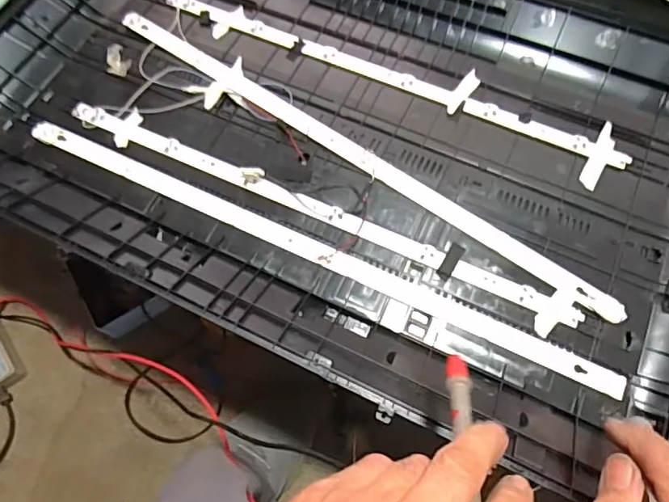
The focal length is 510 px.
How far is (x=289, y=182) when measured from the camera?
461 millimetres

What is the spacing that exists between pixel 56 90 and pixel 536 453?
21.21 inches

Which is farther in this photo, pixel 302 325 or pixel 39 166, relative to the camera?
pixel 39 166

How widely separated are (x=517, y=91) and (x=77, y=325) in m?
0.638

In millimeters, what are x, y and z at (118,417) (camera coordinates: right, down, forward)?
(-277, 212, 688)

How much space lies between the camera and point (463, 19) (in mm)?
499

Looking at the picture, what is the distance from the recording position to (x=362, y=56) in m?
0.506

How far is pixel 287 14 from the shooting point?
53.4 cm

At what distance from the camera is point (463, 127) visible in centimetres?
47.2

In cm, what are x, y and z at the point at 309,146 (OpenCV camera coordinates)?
(-2.2, -9.8, 47.2)

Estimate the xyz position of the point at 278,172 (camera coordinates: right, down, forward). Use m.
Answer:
(-0.050, -0.073, 0.465)

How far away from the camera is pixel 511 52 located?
49.0cm

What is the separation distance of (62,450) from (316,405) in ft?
1.056

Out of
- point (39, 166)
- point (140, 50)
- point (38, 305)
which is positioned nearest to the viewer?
point (39, 166)

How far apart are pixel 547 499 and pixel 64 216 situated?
16.45 inches

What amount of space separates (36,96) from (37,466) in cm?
45.3

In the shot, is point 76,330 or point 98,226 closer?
point 98,226

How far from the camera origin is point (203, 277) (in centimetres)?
41.4

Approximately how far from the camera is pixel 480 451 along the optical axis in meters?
0.219

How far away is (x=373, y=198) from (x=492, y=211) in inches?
4.10

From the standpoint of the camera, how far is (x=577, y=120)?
467mm

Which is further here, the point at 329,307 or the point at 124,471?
the point at 124,471

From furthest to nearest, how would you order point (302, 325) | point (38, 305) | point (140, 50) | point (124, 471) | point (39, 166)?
1. point (38, 305)
2. point (124, 471)
3. point (140, 50)
4. point (39, 166)
5. point (302, 325)
